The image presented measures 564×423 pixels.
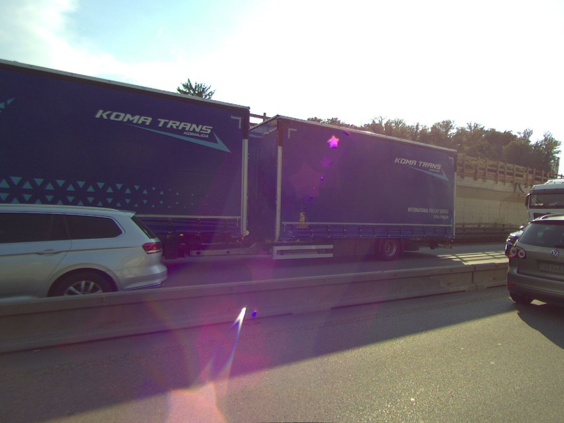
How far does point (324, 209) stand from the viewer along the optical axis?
10.0 meters

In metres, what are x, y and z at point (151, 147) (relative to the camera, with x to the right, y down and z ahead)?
(-2.86, -1.35, 7.79)

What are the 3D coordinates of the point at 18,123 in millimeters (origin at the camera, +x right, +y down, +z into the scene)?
(-4856, -1554, 6703)

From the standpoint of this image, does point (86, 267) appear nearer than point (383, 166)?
Yes

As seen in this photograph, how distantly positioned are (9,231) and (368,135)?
9.11m

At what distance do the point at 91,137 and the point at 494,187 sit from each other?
28.0 m

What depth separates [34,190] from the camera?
6833mm

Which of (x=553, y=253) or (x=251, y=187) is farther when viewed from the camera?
(x=251, y=187)

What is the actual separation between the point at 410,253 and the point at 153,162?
9.24 m

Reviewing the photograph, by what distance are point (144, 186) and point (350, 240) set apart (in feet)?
19.4

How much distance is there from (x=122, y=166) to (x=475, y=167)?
2456cm

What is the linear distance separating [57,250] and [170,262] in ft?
4.43

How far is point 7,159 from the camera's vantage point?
6.64m

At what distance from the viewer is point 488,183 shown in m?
26.0

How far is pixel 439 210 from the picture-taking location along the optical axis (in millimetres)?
12630

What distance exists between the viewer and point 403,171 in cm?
1162

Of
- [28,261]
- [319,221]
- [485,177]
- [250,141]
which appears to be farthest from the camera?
[485,177]

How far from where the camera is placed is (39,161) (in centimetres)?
685

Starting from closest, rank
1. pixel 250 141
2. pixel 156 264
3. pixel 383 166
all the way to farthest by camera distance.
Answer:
pixel 156 264, pixel 250 141, pixel 383 166

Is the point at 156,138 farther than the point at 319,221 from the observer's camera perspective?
No

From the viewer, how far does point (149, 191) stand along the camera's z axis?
7781 mm

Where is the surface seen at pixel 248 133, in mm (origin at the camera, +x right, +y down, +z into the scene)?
(-833, -1888, 8851)

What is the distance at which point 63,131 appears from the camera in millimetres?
7038
